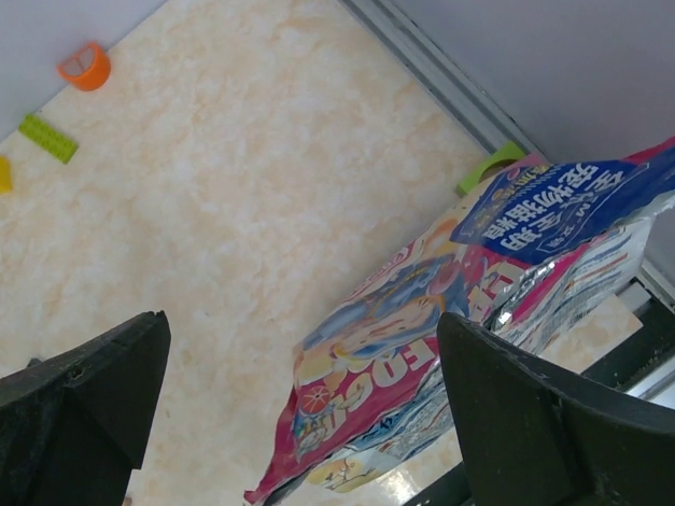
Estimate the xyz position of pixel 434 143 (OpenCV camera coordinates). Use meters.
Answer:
(0.114, -0.130, 0.560)

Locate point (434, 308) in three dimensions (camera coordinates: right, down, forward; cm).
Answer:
(6.1, 3.5, 30.0)

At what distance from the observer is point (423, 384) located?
240 millimetres

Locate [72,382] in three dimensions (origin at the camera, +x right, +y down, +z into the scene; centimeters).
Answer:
(-5.1, 2.5, 8.6)

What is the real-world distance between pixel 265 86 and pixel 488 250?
1.385 feet

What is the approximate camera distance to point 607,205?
0.798ft

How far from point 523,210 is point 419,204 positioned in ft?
0.82

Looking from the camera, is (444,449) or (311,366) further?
(444,449)

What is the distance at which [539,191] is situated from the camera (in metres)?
0.31

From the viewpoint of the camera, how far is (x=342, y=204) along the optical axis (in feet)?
1.85

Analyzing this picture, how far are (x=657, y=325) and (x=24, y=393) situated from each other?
0.59m

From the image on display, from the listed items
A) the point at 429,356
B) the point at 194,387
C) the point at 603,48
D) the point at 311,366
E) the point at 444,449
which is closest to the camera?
the point at 429,356

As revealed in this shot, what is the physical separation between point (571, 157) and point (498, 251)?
324 mm

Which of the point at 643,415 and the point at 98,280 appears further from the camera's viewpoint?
the point at 98,280

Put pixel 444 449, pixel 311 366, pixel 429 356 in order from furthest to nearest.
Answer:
pixel 444 449 → pixel 311 366 → pixel 429 356

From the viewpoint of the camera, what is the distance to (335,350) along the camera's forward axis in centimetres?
31.6

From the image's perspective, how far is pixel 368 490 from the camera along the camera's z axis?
0.51 meters

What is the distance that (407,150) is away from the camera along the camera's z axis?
0.56m

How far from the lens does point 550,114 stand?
517 mm

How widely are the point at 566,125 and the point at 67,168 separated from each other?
0.63 m

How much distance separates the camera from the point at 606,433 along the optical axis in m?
0.07

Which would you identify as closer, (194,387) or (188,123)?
(194,387)

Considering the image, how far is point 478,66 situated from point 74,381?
0.58 metres
